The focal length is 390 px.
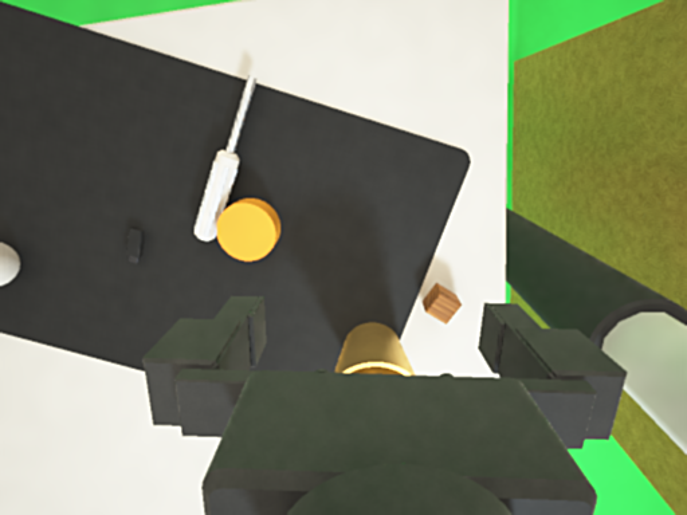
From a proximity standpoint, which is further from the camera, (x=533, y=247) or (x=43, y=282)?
(x=533, y=247)

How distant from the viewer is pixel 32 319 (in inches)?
14.47

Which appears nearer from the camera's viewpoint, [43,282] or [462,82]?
[462,82]

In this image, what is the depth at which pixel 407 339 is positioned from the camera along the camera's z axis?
1.182 ft

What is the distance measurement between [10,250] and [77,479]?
0.28 meters

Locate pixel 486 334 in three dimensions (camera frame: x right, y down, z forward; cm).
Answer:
(5.7, 3.1, 15.6)

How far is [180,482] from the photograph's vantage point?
1.407 feet

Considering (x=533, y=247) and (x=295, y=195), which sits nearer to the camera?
(x=295, y=195)

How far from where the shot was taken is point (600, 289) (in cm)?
35.3

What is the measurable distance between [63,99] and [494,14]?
0.33 metres

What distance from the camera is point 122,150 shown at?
313mm

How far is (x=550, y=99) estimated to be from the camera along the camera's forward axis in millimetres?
831

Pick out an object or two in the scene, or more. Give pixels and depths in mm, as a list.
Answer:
- cylinder (248, 230): 309 mm
- screwdriver (223, 173): 298 mm
- cube (442, 303): 323 mm

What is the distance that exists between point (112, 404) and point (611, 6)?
1.30 m

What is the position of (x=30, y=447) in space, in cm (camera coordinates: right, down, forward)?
(-33.9, 20.6, 42.1)

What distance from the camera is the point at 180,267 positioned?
1.130ft

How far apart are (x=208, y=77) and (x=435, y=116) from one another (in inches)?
6.86

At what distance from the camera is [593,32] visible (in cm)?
66.1
